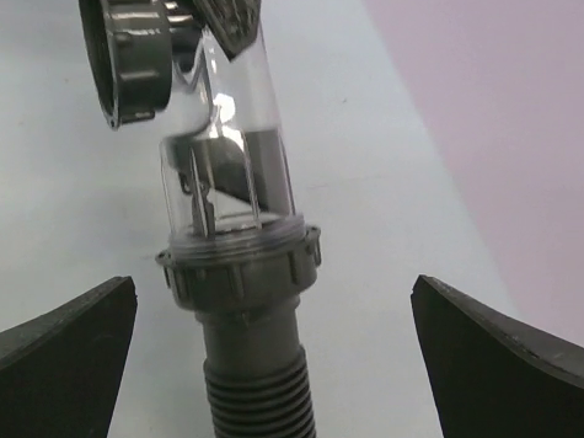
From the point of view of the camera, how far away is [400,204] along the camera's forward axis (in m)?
0.564

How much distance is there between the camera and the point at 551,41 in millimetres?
542

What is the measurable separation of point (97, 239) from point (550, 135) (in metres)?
0.496

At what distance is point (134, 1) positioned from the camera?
0.495 feet

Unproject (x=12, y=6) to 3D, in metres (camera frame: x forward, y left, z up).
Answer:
(0.365, 0.217, 0.165)

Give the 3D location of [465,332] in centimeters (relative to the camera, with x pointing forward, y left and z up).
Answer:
(10.8, -3.9, -2.6)

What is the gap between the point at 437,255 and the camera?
0.566 m

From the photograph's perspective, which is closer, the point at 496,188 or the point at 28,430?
the point at 28,430

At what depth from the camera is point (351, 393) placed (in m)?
0.406

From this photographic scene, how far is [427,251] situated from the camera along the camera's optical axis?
21.96 inches

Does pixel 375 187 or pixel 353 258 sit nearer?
pixel 353 258

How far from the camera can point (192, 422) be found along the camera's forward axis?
31.3 centimetres

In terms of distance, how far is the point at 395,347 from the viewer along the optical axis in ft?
1.520

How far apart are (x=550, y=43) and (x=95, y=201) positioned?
508 millimetres

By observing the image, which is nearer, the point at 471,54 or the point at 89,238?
the point at 89,238

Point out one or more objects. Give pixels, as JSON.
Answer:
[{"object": "grey collar", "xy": [240, 270]}]

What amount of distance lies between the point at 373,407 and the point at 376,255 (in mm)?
156

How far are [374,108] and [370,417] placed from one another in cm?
37.9
